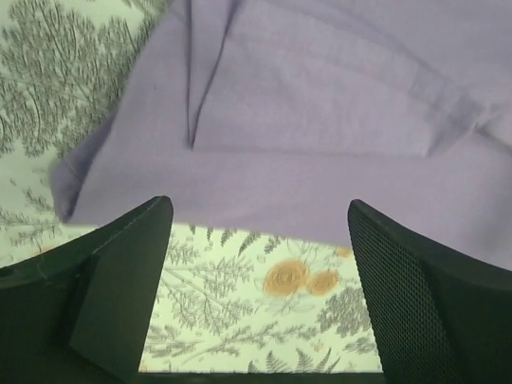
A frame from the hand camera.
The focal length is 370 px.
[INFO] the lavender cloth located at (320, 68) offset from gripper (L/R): right: 3.8 centimeters
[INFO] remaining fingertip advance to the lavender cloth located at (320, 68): 10.9 centimeters
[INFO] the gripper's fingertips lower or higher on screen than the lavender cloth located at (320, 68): lower
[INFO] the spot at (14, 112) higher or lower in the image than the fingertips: higher
